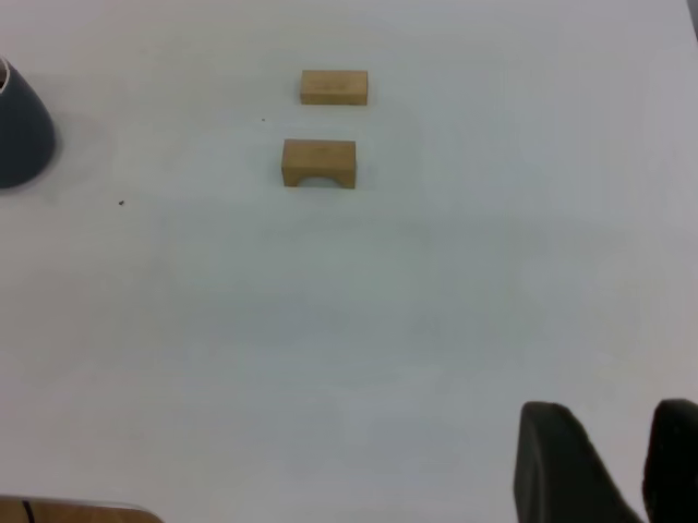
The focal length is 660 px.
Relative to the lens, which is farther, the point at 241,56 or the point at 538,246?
the point at 241,56

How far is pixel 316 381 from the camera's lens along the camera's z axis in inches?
18.93

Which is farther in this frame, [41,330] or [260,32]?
[260,32]

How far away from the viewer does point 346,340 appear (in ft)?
1.63

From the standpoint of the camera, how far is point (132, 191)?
1.840 feet

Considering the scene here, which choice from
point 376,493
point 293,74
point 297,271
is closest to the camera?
point 376,493

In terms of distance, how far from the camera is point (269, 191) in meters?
0.56

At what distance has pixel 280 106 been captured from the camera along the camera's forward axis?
605 millimetres

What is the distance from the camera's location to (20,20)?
0.66m

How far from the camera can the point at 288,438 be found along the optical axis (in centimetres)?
46.1

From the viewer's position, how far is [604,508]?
87mm

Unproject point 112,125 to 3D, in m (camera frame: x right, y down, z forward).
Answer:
(-0.205, -0.126, 0.594)

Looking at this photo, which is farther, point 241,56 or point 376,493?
point 241,56

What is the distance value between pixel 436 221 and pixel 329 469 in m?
0.22

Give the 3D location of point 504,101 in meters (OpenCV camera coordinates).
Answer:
(0.146, -0.151, 0.606)

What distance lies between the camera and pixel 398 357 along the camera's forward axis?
48.9 cm

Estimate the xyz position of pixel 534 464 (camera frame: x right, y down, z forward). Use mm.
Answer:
(28, 29, 99)

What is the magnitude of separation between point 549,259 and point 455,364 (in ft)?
0.39

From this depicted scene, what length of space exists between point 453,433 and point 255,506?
142mm

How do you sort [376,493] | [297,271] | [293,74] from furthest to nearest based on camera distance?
[293,74], [297,271], [376,493]

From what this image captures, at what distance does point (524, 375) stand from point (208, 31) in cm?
43.8

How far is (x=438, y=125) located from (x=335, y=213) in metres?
0.13

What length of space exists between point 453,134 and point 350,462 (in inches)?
11.82
